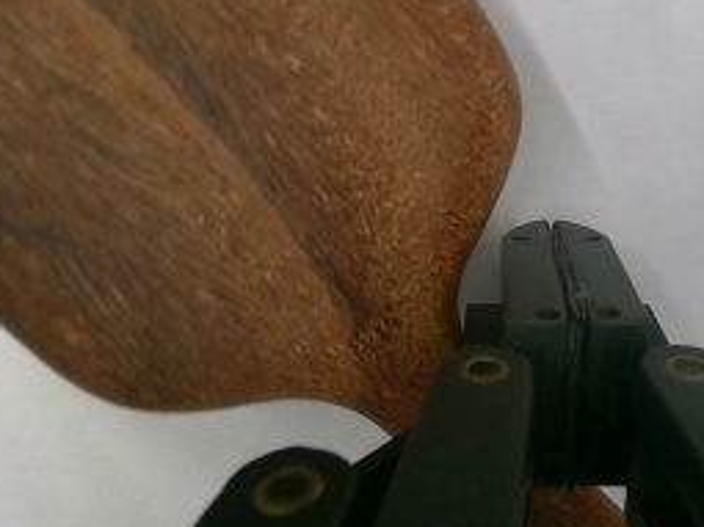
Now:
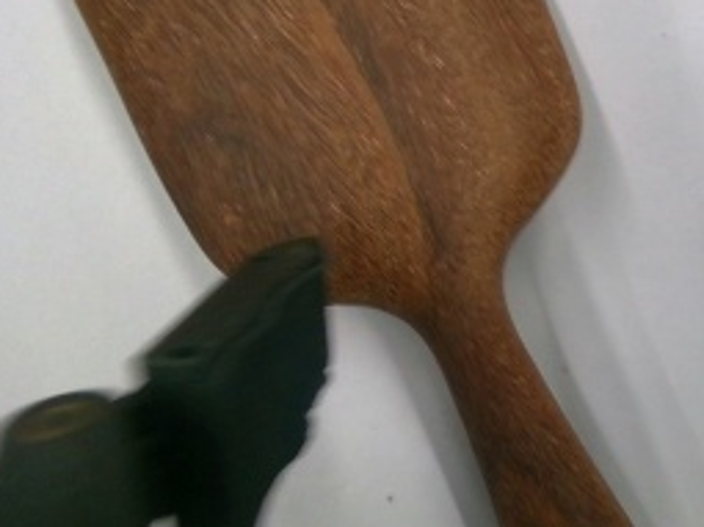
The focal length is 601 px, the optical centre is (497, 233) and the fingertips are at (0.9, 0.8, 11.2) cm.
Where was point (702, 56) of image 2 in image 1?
[685, 8]
